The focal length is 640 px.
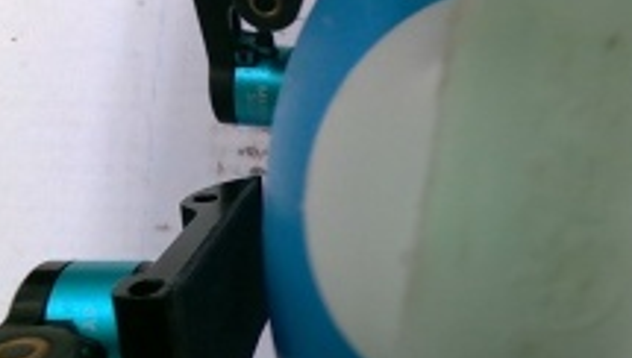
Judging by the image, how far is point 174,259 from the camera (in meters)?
0.09

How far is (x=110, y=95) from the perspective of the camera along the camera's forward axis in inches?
14.61

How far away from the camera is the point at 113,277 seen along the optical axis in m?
0.09

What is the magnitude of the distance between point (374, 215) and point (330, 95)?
0.02 metres

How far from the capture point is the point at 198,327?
0.08m

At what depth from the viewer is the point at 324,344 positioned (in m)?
0.09

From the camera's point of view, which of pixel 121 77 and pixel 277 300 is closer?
pixel 277 300

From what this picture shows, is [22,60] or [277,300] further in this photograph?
[22,60]

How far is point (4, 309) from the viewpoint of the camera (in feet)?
1.22

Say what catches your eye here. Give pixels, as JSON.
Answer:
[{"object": "pale cap", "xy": [548, 183]}]

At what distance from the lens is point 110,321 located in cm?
8.4

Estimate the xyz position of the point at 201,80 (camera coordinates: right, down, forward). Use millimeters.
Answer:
(-61, -54, 367)

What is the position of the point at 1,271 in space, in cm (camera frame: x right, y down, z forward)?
(-16.9, 5.1, 37.2)

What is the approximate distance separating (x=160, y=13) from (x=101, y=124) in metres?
0.07

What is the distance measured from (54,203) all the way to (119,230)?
38 millimetres

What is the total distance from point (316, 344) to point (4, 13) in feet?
1.18

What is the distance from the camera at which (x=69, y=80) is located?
1.225ft
